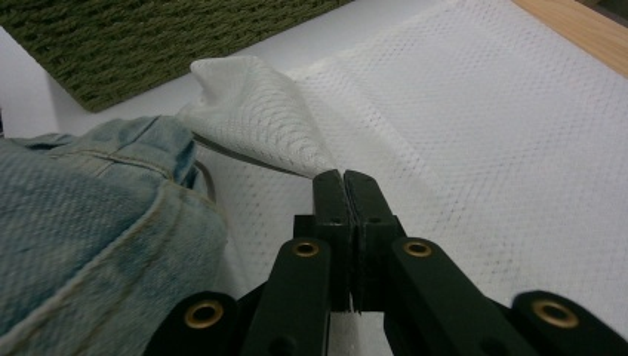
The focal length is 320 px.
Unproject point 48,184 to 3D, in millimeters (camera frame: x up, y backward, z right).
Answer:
(-2, -89, -74)

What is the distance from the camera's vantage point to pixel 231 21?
306mm

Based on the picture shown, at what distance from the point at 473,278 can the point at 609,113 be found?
0.19 m

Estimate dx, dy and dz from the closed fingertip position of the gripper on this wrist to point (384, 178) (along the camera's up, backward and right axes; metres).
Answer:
(0.006, -0.136, 0.046)

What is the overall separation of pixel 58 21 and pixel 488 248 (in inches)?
13.81

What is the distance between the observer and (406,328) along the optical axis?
64 millimetres

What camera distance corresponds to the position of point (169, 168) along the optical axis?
139 millimetres

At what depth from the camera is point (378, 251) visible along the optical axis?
0.08 metres

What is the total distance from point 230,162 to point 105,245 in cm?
17.9

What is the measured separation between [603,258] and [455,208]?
0.305ft

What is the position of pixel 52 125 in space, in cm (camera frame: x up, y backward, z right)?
(4.9, -30.3, -24.7)

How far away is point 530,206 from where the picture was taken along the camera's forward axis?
22.6 centimetres

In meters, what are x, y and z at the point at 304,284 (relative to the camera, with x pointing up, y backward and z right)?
(-0.020, -0.060, -0.002)

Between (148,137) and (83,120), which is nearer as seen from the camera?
(148,137)

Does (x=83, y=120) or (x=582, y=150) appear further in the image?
(x=83, y=120)

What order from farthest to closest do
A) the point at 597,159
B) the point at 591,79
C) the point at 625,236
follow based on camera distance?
1. the point at 591,79
2. the point at 597,159
3. the point at 625,236

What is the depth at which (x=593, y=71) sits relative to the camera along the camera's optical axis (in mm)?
278

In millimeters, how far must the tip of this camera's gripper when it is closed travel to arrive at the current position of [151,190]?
66

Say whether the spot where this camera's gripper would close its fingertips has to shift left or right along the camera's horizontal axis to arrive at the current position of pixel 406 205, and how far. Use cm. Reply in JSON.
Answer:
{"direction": "right", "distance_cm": 5.9}

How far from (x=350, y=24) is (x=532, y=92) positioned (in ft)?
0.61

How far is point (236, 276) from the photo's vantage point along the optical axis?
8.64 inches

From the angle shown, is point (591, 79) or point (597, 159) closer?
point (597, 159)

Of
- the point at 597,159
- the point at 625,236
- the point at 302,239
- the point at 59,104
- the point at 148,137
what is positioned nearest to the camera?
the point at 302,239

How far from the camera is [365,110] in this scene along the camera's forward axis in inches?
11.11

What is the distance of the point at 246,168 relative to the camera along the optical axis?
262mm

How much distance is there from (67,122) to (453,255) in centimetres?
35.6

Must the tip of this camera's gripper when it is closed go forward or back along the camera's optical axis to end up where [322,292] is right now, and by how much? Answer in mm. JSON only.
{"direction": "back", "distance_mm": 55}
